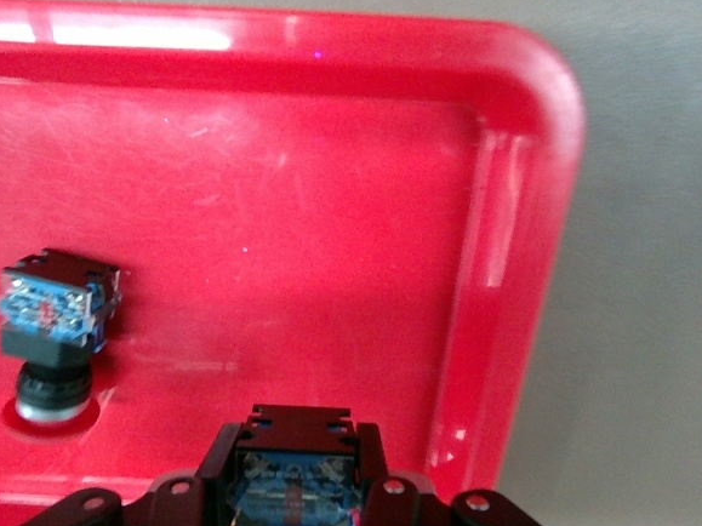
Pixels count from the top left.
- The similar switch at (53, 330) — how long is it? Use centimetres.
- I'd put the similar switch at (53, 330) at 7.3 cm.
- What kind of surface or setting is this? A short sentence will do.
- It's a shiny red tray with raised edges resting on a plain grey surface.
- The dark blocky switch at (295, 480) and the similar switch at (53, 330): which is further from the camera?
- The similar switch sits farther back.
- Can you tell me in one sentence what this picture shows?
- A robot gripper at the bottom edge has a blue and black switch-like part between its dark fingers, while a similar part sits at the left in a shiny red tray on a grey surface.
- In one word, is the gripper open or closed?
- Closed
